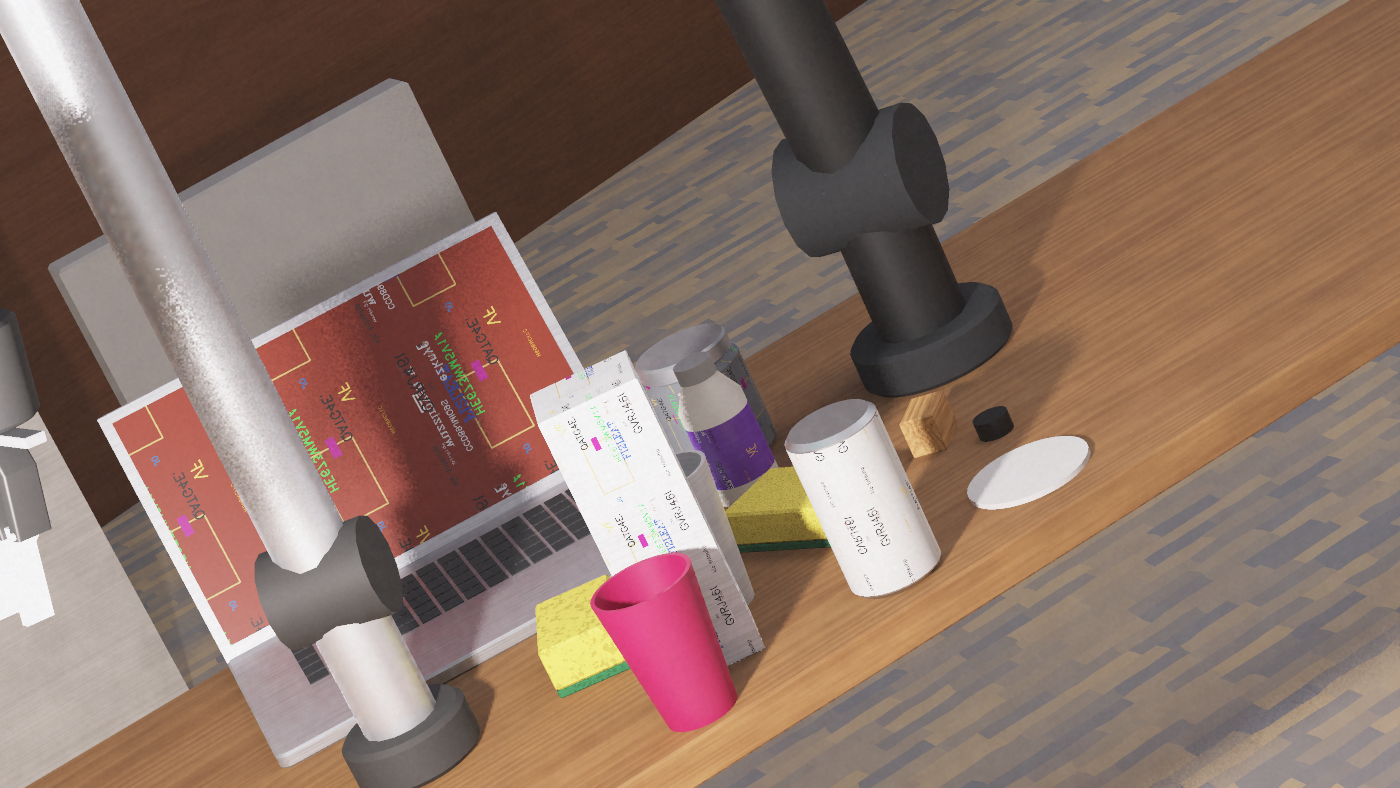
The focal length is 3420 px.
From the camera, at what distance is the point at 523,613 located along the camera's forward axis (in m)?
2.50

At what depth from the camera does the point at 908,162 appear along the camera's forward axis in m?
2.55

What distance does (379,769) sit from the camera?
232.5 cm

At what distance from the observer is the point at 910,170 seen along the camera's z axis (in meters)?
2.55

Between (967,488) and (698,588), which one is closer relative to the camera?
(698,588)

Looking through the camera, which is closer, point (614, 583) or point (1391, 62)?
point (614, 583)

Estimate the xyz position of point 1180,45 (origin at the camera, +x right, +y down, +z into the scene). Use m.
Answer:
(0.728, -0.528, 5.185)

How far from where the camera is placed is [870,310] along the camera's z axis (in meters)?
2.62

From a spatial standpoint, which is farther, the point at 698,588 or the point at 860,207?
the point at 860,207

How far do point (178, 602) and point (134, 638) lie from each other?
46.7 centimetres

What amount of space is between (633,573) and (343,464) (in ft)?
1.72

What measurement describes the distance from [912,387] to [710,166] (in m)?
3.11

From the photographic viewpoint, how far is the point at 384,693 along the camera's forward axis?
2324mm

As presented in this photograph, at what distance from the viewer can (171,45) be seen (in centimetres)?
536.2

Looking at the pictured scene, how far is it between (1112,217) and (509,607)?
2.005 feet

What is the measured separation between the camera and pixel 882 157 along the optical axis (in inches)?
99.82

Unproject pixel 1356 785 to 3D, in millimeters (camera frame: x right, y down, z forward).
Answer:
(583, 348, 3038)

